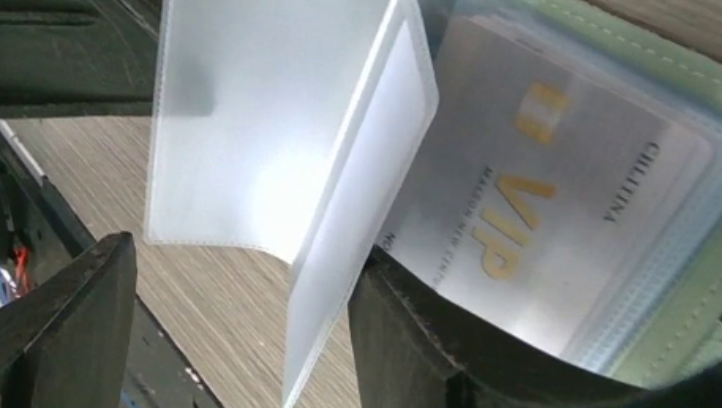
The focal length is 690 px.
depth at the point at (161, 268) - 0.291 m
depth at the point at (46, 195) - 0.370 m
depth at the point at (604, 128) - 0.145 m
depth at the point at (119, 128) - 0.293 m
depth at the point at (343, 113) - 0.156 m
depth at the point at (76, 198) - 0.342 m
